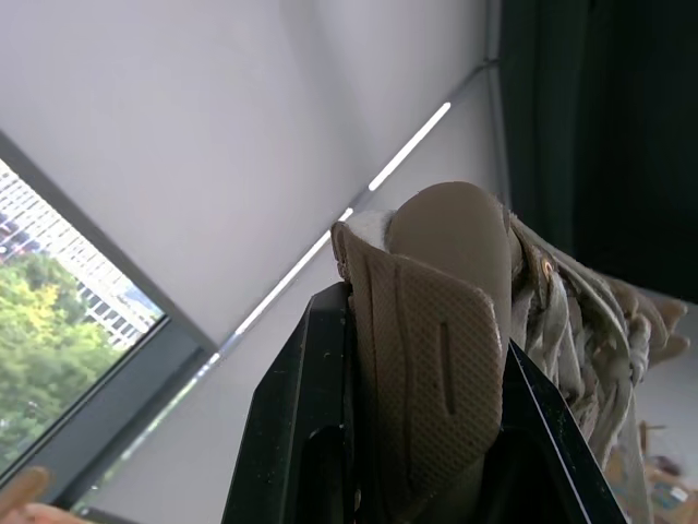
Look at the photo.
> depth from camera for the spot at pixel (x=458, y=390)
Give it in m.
Depth: 0.060 m.
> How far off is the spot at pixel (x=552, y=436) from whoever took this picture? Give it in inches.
Depth: 2.4 in.
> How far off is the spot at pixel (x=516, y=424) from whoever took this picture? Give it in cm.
Depth: 6.1 cm.
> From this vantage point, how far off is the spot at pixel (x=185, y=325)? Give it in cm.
The spot at pixel (x=185, y=325) sits about 101.8 cm away.
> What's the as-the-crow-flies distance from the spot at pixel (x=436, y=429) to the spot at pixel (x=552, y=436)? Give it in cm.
approx 1.6 cm
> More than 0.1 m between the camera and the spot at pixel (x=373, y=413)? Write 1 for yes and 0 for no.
0
